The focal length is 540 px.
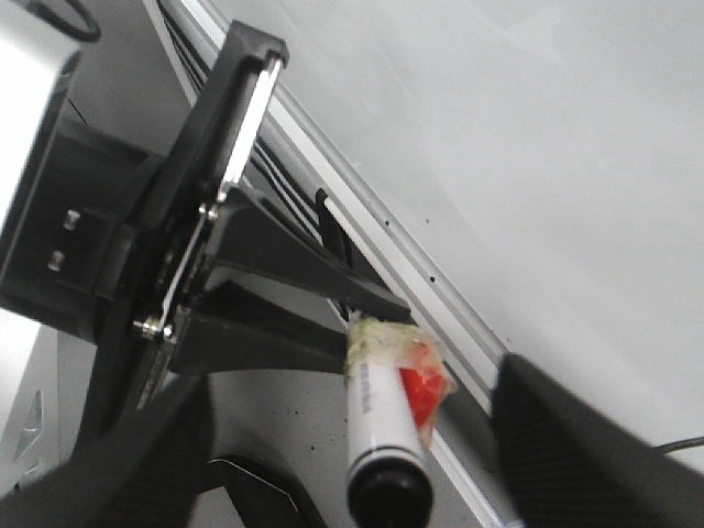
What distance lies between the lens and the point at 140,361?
17.3 centimetres

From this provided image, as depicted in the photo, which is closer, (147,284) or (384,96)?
(147,284)

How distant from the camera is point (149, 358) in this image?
0.17 m

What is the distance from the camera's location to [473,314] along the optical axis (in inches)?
12.00

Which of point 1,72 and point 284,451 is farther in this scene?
point 284,451

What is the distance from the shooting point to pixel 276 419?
116.6cm

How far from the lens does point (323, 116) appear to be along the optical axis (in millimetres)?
361

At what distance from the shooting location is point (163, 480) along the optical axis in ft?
0.29

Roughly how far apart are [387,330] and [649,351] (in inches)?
4.09

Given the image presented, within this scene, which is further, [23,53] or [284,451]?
[284,451]

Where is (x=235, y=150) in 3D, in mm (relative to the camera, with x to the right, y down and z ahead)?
(-38, -33, 172)

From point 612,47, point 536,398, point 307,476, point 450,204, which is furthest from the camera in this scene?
point 307,476

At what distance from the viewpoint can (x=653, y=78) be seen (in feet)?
0.46

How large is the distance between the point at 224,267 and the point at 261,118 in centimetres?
5.1

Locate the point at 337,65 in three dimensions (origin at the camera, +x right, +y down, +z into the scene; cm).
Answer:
(-1.1, -10.4, 30.2)

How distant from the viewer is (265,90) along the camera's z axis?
0.580 ft

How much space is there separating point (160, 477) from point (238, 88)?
12.7 cm

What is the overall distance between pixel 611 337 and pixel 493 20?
4.95 inches

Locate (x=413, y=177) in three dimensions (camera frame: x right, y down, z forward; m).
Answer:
(0.030, -0.040, 0.287)

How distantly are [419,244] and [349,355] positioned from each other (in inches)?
7.12

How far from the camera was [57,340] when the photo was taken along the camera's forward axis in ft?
1.48

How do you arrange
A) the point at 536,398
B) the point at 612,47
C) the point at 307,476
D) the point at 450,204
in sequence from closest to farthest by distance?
the point at 536,398
the point at 612,47
the point at 450,204
the point at 307,476

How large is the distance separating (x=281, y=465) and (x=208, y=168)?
106.0 cm
